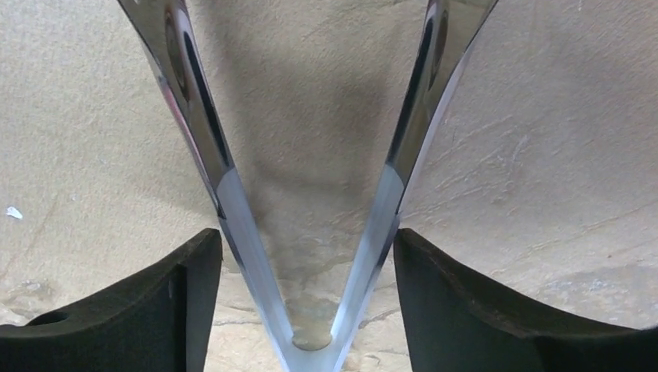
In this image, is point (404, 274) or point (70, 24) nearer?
point (70, 24)

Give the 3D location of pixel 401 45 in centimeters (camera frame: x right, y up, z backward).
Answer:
(1.9, 3.7, -11.5)

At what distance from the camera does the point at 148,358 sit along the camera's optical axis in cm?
8.1

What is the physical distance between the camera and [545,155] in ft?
0.465

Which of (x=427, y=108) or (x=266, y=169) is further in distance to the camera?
(x=266, y=169)

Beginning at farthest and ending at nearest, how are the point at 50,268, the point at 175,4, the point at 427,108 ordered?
1. the point at 50,268
2. the point at 427,108
3. the point at 175,4

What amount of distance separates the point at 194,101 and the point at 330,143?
0.149 ft

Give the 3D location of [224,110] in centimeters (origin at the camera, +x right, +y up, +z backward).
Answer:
(-3.0, 2.2, -12.5)

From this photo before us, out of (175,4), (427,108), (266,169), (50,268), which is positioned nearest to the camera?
(175,4)

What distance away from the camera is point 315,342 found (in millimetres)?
213

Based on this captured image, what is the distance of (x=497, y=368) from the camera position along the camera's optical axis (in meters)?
0.069

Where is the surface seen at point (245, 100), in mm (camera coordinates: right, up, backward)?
(-24, 24, -124)

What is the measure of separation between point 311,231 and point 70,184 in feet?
0.275

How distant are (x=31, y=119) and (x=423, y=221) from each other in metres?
0.131

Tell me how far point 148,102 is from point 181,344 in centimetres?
6.7

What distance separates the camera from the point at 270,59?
0.380 ft

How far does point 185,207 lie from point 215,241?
0.83 inches

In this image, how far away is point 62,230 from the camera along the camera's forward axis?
155mm

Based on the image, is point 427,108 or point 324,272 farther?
point 324,272

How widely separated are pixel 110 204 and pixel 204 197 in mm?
33

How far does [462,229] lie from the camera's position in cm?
16.3

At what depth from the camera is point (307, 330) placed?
0.205m

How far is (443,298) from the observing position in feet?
0.313
